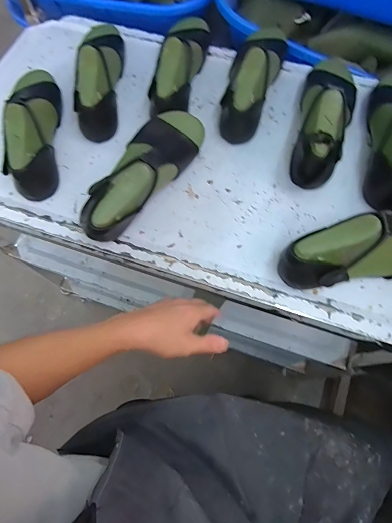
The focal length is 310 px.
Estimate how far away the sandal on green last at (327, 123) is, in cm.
46.8
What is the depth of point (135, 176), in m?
0.402
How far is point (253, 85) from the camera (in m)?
0.471
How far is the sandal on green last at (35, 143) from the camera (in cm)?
48.1
